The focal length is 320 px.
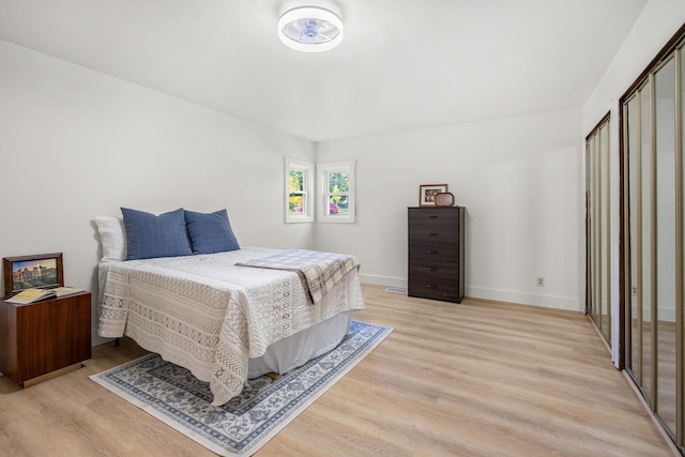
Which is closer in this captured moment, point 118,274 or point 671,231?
point 671,231

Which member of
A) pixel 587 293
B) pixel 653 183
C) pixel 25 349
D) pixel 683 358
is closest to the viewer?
pixel 683 358

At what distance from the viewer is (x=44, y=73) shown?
2457mm

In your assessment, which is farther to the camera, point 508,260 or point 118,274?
point 508,260

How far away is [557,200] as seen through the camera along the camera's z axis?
3.78 metres

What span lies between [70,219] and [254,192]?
2087mm

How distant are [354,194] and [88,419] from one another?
13.6 ft

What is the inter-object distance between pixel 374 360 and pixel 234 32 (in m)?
2.54

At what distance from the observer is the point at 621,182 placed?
2.22m

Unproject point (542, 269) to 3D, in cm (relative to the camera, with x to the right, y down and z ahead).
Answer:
(243, 50, 389)

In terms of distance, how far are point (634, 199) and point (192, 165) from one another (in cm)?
387

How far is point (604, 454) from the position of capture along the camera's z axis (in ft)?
4.91

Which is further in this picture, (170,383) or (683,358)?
(170,383)

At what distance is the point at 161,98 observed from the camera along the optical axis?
3221 mm

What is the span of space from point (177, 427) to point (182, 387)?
42cm

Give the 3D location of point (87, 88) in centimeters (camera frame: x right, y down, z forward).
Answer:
(-215, -118, 269)

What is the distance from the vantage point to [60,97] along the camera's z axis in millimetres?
2539

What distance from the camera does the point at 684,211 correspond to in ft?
4.58

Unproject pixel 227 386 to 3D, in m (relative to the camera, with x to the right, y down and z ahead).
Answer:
(-0.63, 0.86, 1.74)

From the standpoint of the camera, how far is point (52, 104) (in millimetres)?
2500

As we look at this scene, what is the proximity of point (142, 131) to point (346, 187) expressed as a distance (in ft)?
10.1

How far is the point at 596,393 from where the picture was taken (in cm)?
201

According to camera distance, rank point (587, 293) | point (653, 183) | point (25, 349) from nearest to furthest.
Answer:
point (653, 183) → point (25, 349) → point (587, 293)
